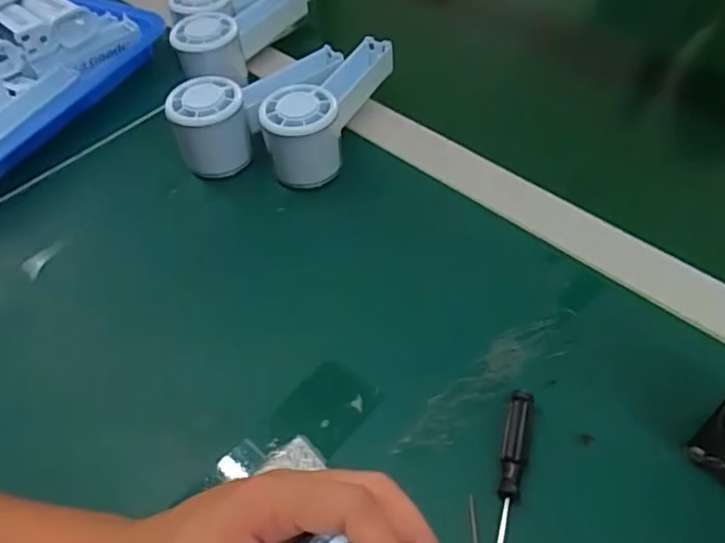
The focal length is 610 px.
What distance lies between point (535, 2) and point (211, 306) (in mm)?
704

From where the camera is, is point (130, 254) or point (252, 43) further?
point (252, 43)

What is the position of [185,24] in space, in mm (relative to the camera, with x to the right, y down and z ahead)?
(-148, -207, 511)

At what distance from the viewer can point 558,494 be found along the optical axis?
0.339 meters

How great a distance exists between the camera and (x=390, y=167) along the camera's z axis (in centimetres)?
46.9

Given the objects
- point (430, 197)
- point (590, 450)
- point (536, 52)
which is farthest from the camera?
point (536, 52)

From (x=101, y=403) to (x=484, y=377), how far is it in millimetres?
320

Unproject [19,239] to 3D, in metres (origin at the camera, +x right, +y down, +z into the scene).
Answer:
(-0.266, -0.024, 0.473)

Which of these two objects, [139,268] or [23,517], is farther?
[139,268]

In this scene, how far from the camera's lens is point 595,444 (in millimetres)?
332

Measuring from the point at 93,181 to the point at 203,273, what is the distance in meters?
0.123

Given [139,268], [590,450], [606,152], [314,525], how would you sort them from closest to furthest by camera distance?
[314,525]
[590,450]
[139,268]
[606,152]

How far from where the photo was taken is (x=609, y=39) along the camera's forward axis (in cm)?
96.0

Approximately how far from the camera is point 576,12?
3.007ft

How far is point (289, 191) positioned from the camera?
1.533 ft

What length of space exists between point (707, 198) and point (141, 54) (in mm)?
1024

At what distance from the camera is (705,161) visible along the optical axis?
3.658ft

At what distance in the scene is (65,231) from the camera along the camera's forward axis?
47.9 cm

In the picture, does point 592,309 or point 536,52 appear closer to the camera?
point 592,309

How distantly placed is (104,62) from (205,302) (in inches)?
9.82

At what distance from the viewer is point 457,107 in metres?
1.031

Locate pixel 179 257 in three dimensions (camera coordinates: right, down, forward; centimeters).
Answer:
(-14.6, -1.1, 48.7)

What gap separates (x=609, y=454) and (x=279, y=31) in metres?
0.487
